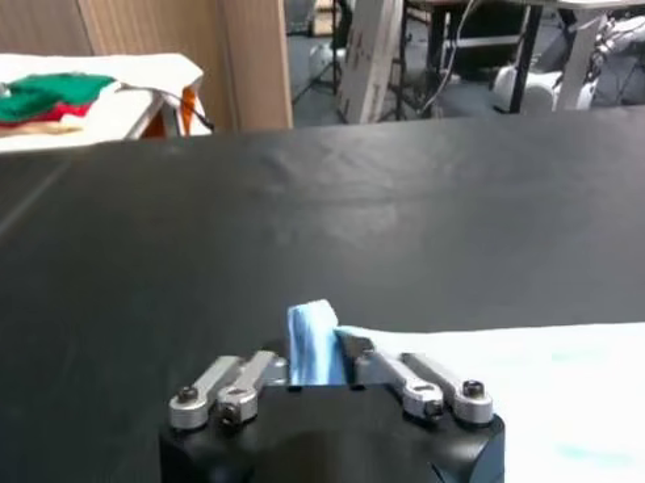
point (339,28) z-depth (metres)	2.59
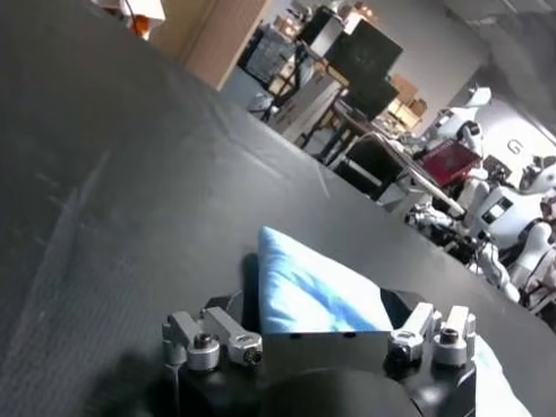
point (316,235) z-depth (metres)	0.46
